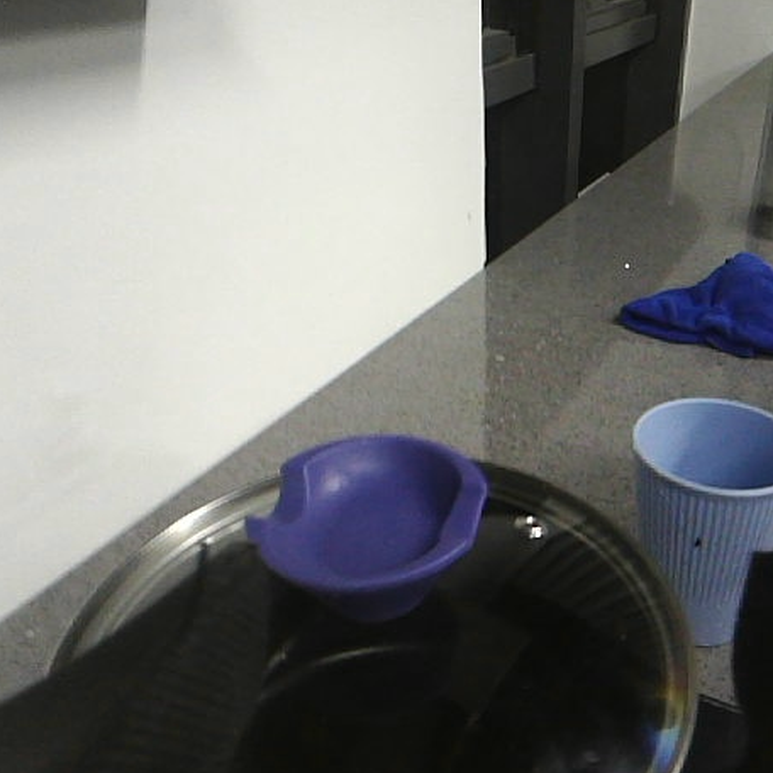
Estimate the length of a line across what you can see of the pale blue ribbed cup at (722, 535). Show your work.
Real size ≈ 12.3 cm
Edge pixels: (722, 399), (722, 643)
Apparent size = 643 − 399 = 244 px
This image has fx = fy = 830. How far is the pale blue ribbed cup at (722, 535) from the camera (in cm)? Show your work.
Depth = focal length × real size / apparent size = 830 × 12.3 / 244 = 41.8 cm
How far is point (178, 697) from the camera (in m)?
0.086
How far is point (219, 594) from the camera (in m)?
0.094
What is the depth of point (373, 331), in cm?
71.2
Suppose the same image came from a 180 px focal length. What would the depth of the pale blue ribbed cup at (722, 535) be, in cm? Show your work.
Depth = focal length × real size / apparent size = 180 × 12.3 / 244 = 9.1 cm
